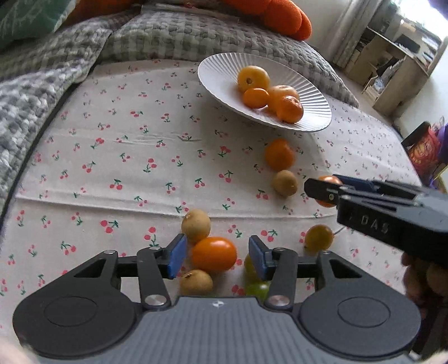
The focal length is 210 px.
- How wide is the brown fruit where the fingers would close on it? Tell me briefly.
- Best guess: 3 centimetres.
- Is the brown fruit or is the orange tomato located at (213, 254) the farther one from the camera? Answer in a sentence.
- The more distant is the brown fruit.
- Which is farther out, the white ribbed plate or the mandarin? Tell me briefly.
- Looks like the white ribbed plate.
